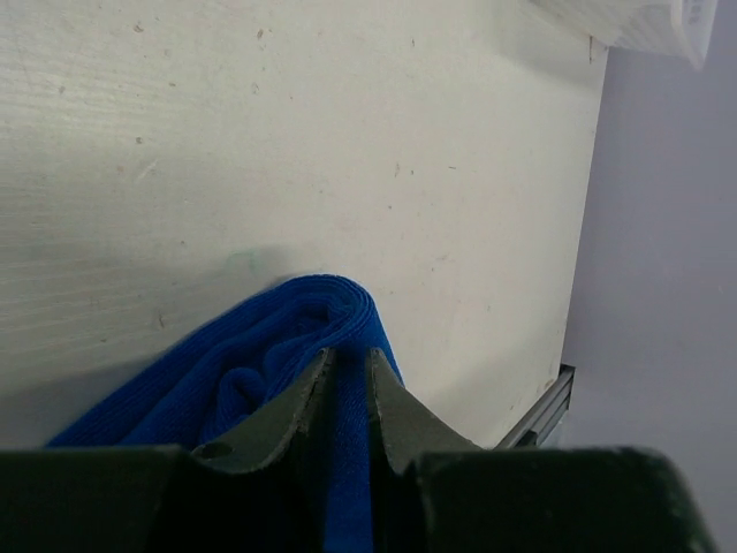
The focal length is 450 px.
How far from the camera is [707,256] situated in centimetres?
57.5

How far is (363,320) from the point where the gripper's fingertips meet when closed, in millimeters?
18

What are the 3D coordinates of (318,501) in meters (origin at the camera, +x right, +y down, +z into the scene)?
(-0.012, 0.047, 0.095)

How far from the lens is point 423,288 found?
11.21 inches

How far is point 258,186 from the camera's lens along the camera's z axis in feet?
0.556

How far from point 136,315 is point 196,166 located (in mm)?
52

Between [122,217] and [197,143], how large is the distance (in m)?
0.034

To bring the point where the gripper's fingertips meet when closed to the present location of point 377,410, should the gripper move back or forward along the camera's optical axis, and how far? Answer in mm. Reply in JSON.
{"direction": "back", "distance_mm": 56}

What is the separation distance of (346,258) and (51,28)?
13.7cm

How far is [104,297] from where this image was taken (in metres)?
0.131

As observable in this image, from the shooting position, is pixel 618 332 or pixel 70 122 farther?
pixel 618 332

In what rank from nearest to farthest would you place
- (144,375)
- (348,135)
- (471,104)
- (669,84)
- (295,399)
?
(295,399) < (144,375) < (348,135) < (471,104) < (669,84)

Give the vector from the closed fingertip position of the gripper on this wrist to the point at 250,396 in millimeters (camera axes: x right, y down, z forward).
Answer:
(-37, 17, 12)

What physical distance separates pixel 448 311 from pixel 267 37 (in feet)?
0.703

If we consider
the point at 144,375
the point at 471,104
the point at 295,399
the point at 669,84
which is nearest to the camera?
the point at 295,399

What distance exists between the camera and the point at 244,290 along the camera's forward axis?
17.3cm

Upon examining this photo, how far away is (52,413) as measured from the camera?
12.5 centimetres

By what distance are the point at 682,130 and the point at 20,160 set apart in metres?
0.683

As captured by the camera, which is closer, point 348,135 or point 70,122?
point 70,122

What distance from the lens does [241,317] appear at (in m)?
0.169

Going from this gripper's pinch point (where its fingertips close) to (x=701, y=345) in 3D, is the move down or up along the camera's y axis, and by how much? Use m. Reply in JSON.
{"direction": "down", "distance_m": 0.063}

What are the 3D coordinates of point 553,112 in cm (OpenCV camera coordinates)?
(17.1, -16.2, 43.1)

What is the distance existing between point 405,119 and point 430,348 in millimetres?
150

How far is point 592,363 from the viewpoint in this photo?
685 millimetres

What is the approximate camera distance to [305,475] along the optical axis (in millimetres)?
75

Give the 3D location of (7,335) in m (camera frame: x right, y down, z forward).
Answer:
(-0.095, 0.014, 0.114)

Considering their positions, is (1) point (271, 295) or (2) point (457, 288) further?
(2) point (457, 288)
